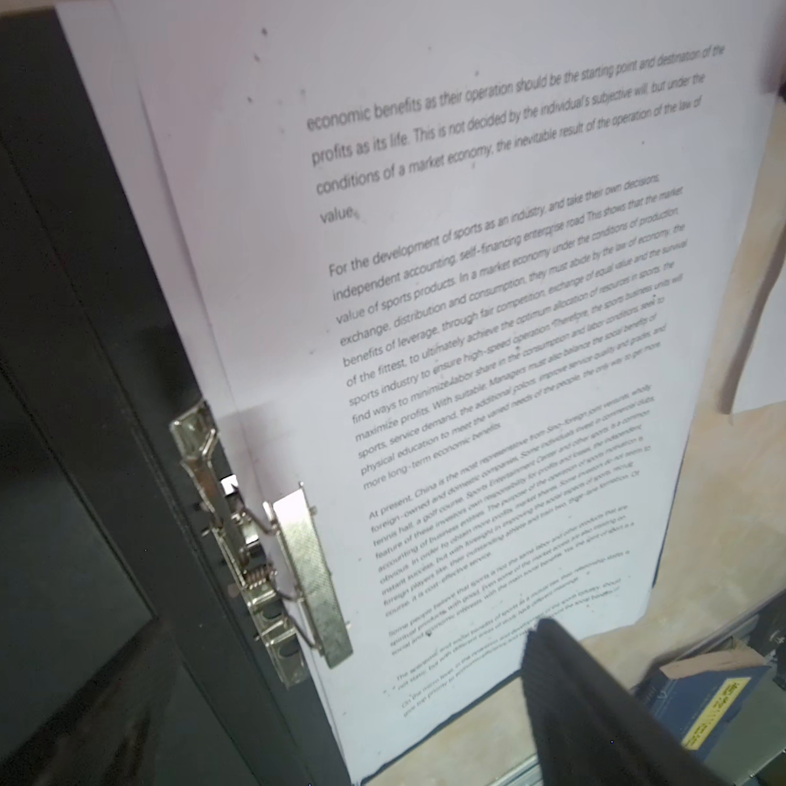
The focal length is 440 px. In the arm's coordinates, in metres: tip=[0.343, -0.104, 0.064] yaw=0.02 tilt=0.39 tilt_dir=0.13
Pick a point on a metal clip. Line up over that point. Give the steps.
Metal clip: at (288, 522)
Spot straight below the gripper: (298, 538)
Error right in the picture: about -0.003 m
Error up in the picture: about 0.005 m
Picture right, in the arm's axes = (cos(yaw), sin(yaw)) = (cos(0.02), sin(0.02)) = (1.000, 0.020)
Picture up, in the arm's axes = (-sin(yaw), cos(yaw)) = (-0.020, 1.000)
Move = error right * picture right + error up * picture up = -0.003 * (1.000, 0.020) + 0.005 * (-0.020, 1.000) = (-0.003, 0.005) m
Target = tip + move = (0.343, -0.104) + (-0.003, 0.005) = (0.340, -0.099) m
Distance to move = sqrt((-0.003)^2 + 0.005^2) = 0.006 m
Lined up before moving (within 0.02 m)? 0.006 < 0.02, so yes
